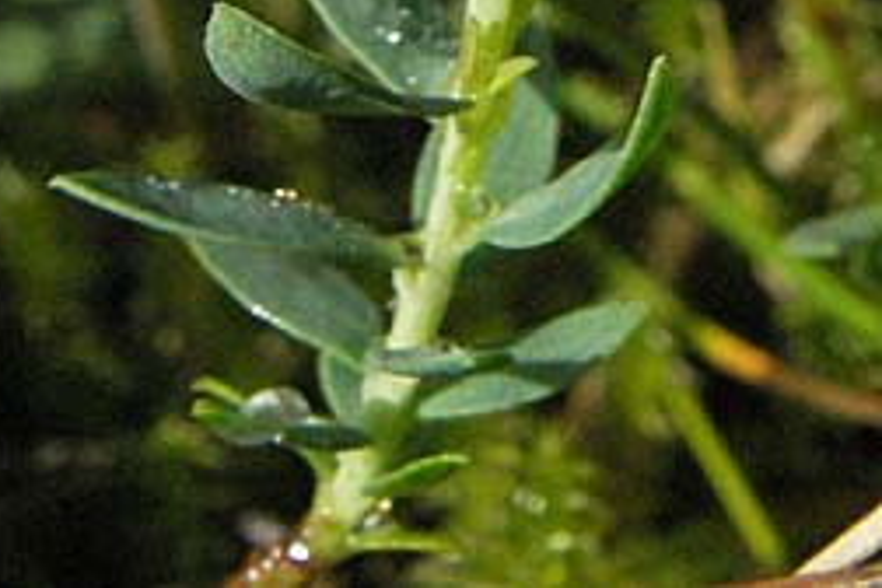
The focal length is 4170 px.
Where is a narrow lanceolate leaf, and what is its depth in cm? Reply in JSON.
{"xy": [229, 215], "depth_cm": 13.8}
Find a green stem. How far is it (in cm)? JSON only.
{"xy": [449, 169], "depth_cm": 14.1}
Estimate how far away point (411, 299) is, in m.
0.14
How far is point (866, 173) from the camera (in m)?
0.18
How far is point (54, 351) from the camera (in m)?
0.19
